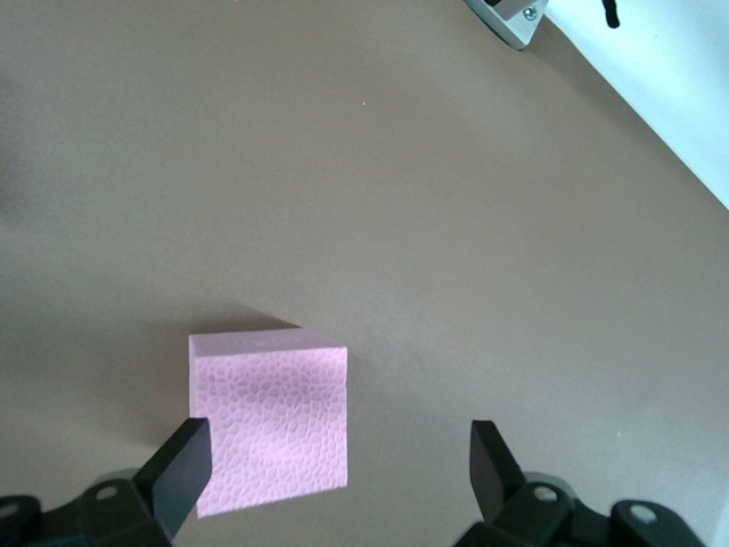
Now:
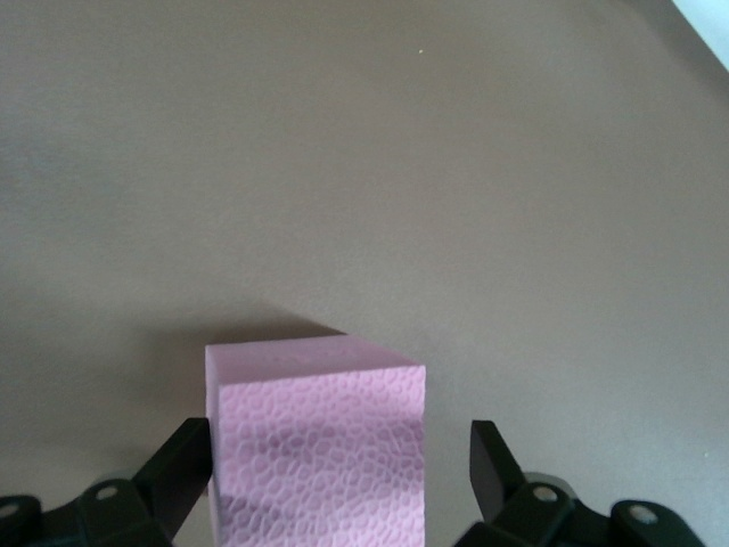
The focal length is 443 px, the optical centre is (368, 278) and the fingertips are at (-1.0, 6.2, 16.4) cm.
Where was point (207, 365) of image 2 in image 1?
[190, 348]
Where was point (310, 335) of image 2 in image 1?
[272, 328]
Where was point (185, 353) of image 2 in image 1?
[174, 340]
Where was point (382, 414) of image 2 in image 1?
[314, 381]
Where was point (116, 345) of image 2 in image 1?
[121, 333]
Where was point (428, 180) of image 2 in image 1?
[370, 205]
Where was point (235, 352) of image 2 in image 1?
[211, 339]
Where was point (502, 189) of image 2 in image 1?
[433, 211]
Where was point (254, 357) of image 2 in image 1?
[224, 342]
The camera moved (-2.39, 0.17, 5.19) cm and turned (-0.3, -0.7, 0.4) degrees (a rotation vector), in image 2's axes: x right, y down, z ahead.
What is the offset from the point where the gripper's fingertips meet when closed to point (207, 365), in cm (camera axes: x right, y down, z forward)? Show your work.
Same point in image 1: (190, 348)
Lens distortion: small
With the camera's turn undone = (190, 348) rotated by (0.3, 0.7, -0.4) degrees = (197, 347)
Disparity in y = 347 - 365 = -18 px
Pixels from centre = 347 - 278 = 69 px
Depth = (focal length · move down - pixels from centre · move ahead) / disparity = (443 · 0.17 - 69 · 5.19) / (-18) = (75.31 - 358.11) / (-18) = -282.8 / (-18) = 15.7 cm
Right of the camera = (x - centre x) · depth / focal length = (207 - 368) · 15.7 / 443 = -5.7 cm
Down from the camera = (y - centre y) · depth / focal length = (365 - 278) · 15.7 / 443 = 3.1 cm
From the fingertips = (right, down, depth) - fingertips = (-5.7, 3.1, 15.7) - (-1.0, 6.2, 16.4) = (-4.7, -3.1, -0.7) cm
Between the fingers? no
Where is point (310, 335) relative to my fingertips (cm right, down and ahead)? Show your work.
Same point in image 1: (272, 328)
Lens distortion: small
With the camera's turn undone = (272, 328) rotated by (0.3, 0.7, -0.4) degrees = (278, 326)
Disparity in x = 278 - 310 = -32 px
Pixels from centre = 278 - 368 = -90 px
Depth = (focal length · move right - pixels from centre · move ahead) / disparity = (443 · (-2.39) - (-90) · 5.19) / (-32) = (-1058.77 - (-467.1)) / (-32) = -591.67 / (-32) = 18.5 cm
Right of the camera = (x - centre x) · depth / focal length = (310 - 368) · 18.5 / 443 = -2.4 cm
Down from the camera = (y - centre y) · depth / focal length = (335 - 278) · 18.5 / 443 = 2.4 cm
From the fingertips = (right, down, depth) - fingertips = (-2.4, 2.4, 18.5) - (-1.0, 6.2, 16.4) = (-1.4, -3.8, 2.1) cm
Between the fingers? no
